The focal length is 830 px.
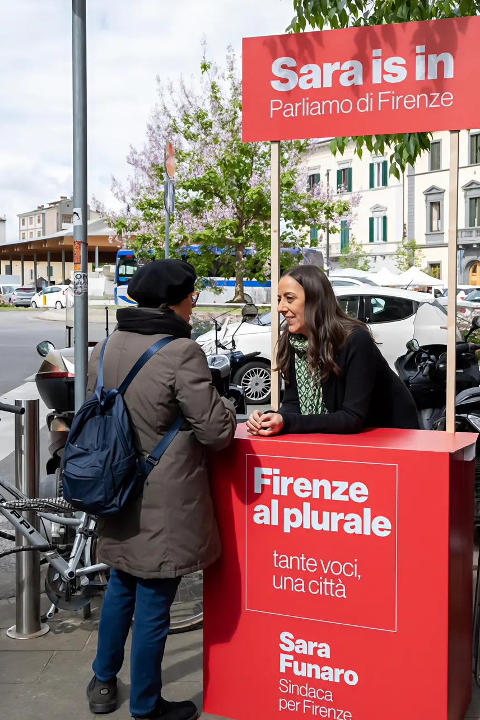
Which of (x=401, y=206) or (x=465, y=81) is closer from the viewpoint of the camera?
(x=465, y=81)

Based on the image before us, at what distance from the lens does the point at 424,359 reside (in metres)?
6.72

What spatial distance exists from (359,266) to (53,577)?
1821 inches

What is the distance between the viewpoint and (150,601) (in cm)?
302

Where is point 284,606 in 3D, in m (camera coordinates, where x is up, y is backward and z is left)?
(-0.91, -3.08, -0.16)

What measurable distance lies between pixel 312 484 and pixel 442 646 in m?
0.70

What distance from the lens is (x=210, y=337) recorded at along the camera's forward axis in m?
11.4

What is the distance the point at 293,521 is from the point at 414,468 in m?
0.51

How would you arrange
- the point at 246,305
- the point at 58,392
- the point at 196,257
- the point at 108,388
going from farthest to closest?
1. the point at 196,257
2. the point at 246,305
3. the point at 58,392
4. the point at 108,388

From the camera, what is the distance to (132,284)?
10.1 ft

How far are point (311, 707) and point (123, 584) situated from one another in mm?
830

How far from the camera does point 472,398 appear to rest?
5204 millimetres

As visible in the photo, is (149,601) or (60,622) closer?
(149,601)

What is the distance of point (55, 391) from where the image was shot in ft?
16.3

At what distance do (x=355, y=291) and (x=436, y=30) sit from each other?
34.8 feet

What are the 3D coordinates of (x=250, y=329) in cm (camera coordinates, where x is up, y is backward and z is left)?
(47, -1268, -16)

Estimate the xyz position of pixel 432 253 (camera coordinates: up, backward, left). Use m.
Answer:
(6.67, -51.53, -12.04)

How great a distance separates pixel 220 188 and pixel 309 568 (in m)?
14.3

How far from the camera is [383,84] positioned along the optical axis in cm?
319

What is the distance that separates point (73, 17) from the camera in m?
4.10

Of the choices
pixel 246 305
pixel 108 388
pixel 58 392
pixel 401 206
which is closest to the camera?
pixel 108 388

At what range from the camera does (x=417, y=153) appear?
5.32 meters
